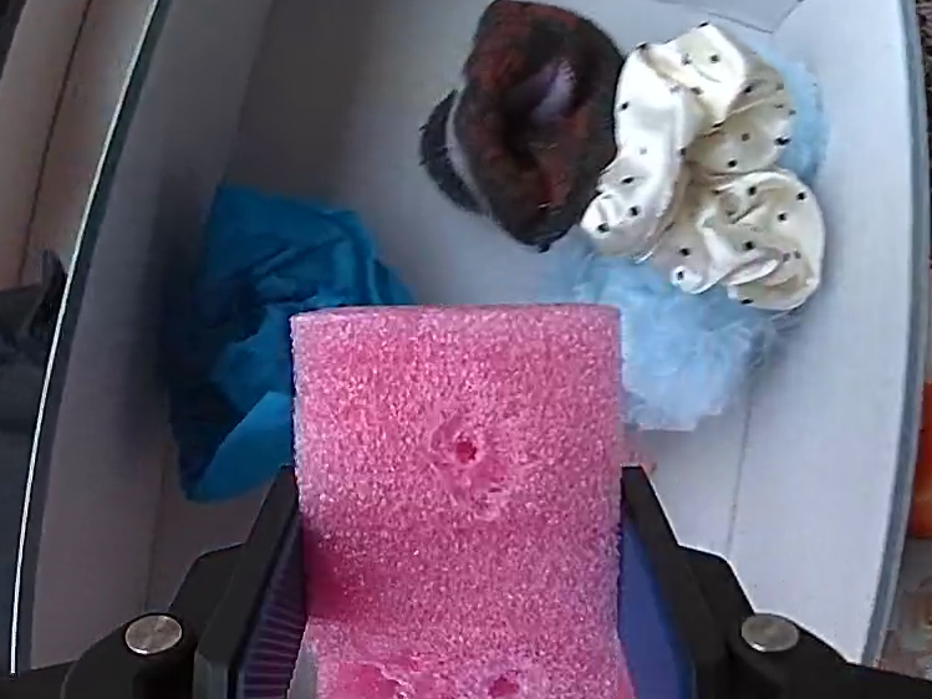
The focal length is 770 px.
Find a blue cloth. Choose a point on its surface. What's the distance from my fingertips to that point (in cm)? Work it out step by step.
Where the fingertips would meet: at (457, 495), depth ~ 13.1 cm
Blue cloth: at (274, 259), depth ~ 20.3 cm
Forward = object depth - fingertip depth = 20.3 - 13.1 = 7.2 cm
Right of the fingertips ~ -5.0 cm
Down from the fingertips ~ -4.5 cm
Distance = sqrt(forward**2 + right**2 + down**2) = sqrt(7.2**2 + (-5.0)**2 + (-4.5)**2) = 9.9 cm
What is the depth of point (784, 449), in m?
0.221
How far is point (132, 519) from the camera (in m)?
0.208
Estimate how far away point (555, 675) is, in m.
0.101
